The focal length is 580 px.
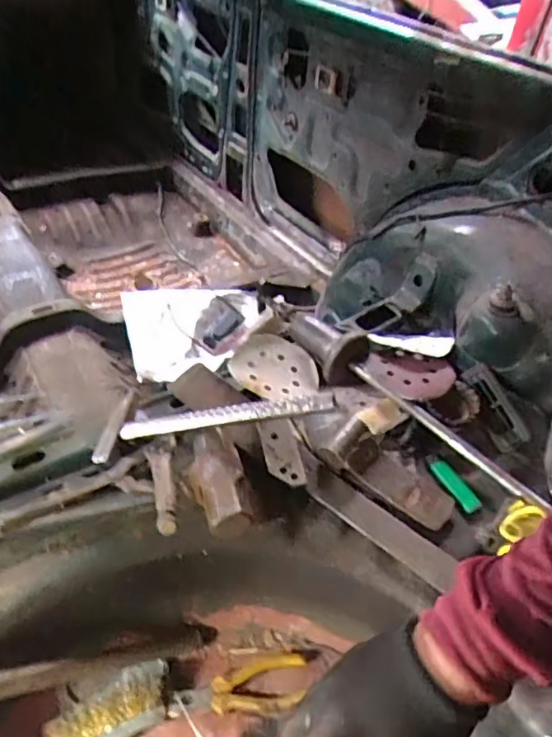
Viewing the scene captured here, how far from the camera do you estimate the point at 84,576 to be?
58.5cm

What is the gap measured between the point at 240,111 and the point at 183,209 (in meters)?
0.393

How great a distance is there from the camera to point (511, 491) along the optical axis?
25.85 inches

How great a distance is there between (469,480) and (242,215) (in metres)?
1.162

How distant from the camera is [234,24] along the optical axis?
5.335 feet

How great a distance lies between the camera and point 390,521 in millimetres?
634

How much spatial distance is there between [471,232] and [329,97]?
47.6 cm

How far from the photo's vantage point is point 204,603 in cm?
68.2

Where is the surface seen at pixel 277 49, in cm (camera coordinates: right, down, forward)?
(0.3, -71.3, 129.5)

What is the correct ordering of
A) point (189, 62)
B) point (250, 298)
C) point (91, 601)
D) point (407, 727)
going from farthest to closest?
point (189, 62), point (250, 298), point (91, 601), point (407, 727)

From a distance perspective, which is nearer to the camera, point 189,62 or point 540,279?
point 540,279

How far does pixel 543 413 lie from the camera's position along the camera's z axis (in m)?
0.742

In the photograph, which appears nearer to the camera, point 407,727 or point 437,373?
point 407,727

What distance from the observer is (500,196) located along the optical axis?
0.858 meters

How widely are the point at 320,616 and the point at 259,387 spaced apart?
28.6 centimetres

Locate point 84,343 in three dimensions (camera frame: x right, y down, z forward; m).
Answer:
(-0.386, -0.051, 1.167)

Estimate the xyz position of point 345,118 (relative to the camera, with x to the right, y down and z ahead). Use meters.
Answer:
(0.135, -0.486, 1.127)

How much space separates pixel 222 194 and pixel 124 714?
1.486 m

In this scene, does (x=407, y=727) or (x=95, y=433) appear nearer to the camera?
(x=407, y=727)

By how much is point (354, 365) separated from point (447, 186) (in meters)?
0.397

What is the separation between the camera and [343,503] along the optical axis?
649 mm

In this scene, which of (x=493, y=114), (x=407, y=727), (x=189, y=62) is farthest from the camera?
(x=189, y=62)

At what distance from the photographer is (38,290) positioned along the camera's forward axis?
1.301m
